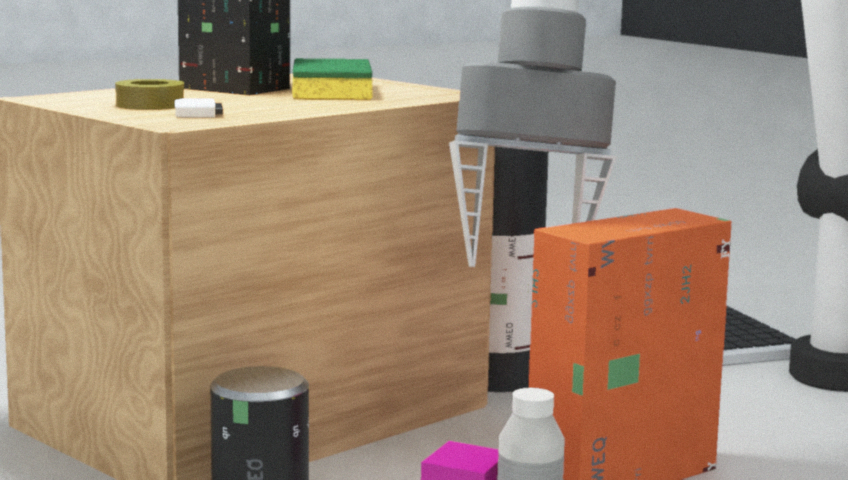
How far back from the lens is the plug at <198, 108>? (in m)
1.21

Can you tell me whether the bottle at <531, 439> or the sponge at <332, 79> is closer to the camera?
bottle

Checking: how far is the box at <632, 341> from my camera right now? (in m)
1.20

How far does the point at <405, 376> lie from the point of view of this shot? (in m)
1.35

How far from the camera would you say the point at <1, 355> is? (in m)
1.57

Estimate the distance between the camera and the point at <536, 111>. (in m)
1.22

In this picture, how far from the camera is the point at <157, 184>? (in m)
1.14

how far the plug at <198, 108> from the box at <632, 341>
(in m)
0.39

